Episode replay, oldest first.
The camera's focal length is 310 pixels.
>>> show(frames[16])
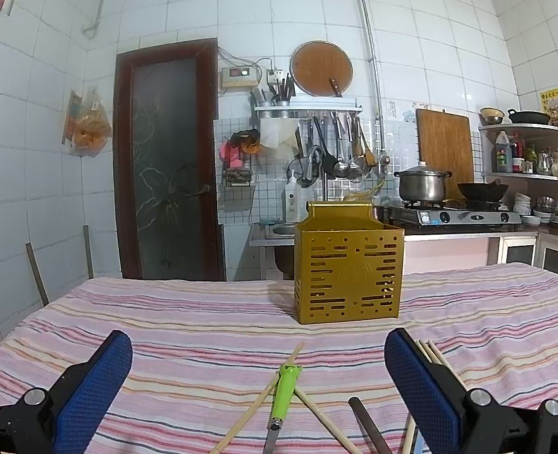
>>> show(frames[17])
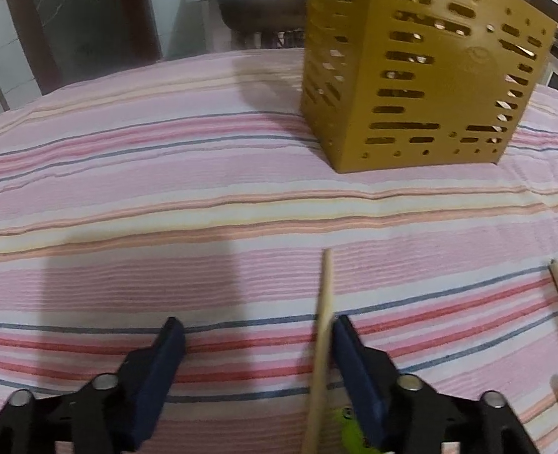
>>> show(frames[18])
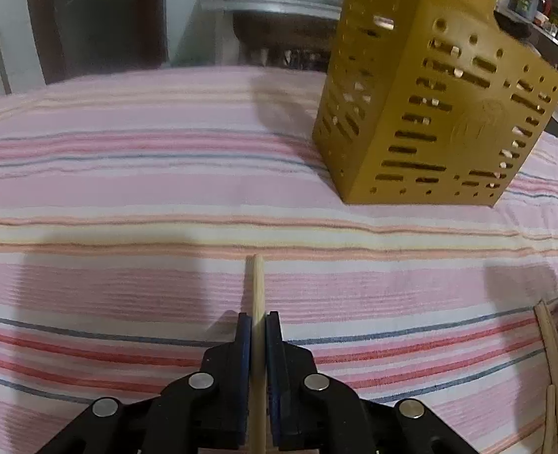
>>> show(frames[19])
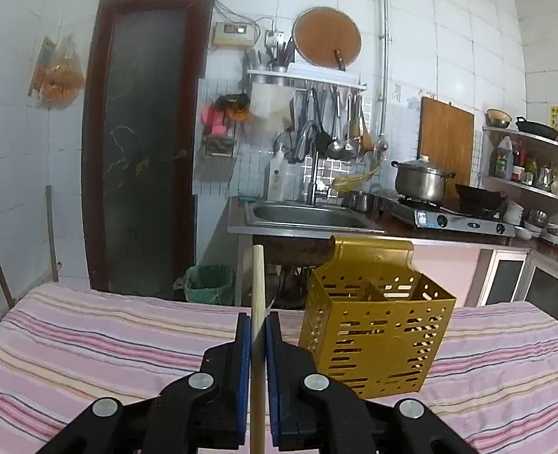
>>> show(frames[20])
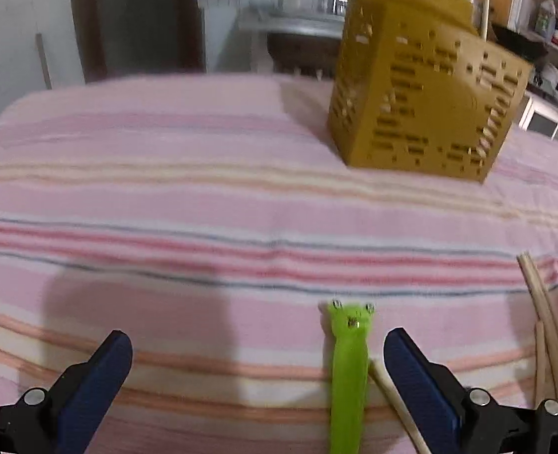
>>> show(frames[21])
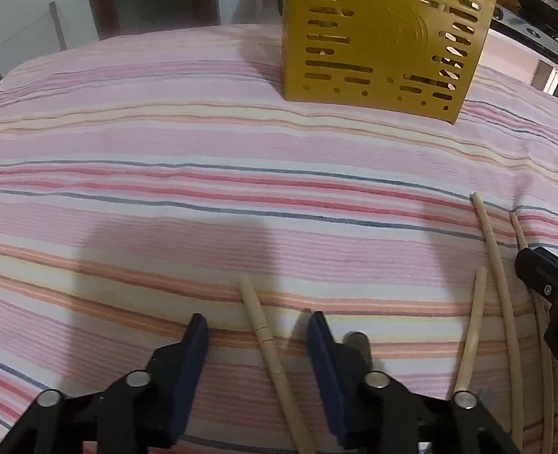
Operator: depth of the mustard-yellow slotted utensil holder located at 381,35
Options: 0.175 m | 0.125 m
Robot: 0.175 m
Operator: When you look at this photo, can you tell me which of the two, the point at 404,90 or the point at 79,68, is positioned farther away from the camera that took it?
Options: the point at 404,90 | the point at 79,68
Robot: the point at 79,68
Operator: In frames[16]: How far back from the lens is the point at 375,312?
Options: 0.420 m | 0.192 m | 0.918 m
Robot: 0.420 m
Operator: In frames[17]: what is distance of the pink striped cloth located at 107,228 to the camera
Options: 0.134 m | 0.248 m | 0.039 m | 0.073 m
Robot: 0.134 m
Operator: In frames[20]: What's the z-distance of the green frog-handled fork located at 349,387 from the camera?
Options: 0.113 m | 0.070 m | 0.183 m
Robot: 0.113 m
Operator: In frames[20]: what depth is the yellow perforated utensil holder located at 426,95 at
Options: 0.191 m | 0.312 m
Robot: 0.191 m
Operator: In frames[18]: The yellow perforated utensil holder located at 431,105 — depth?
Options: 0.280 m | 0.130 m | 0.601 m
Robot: 0.130 m
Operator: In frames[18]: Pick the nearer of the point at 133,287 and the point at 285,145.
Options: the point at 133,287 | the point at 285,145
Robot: the point at 133,287
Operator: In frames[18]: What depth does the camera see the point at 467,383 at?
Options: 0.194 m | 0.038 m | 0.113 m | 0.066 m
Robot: 0.113 m
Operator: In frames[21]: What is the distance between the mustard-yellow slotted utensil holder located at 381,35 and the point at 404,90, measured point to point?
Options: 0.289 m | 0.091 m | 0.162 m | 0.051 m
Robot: 0.051 m
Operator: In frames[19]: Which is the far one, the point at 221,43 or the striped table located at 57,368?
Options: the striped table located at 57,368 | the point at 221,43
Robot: the point at 221,43
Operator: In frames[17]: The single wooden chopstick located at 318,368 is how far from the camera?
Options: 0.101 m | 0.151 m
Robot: 0.101 m
